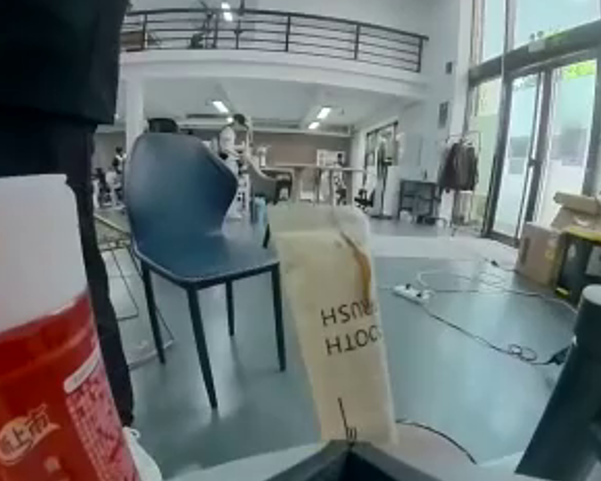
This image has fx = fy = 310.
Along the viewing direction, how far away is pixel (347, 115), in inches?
Roughly 249.0 inches from the viewpoint.
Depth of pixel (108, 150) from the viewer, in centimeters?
I'd say 679.2 centimeters.
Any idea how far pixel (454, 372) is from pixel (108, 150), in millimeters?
Roughly 8065 millimeters in a straight line.
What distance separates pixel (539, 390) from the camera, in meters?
Close to 0.924 meters.
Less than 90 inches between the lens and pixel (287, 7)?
No.
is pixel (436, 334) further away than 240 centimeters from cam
No.
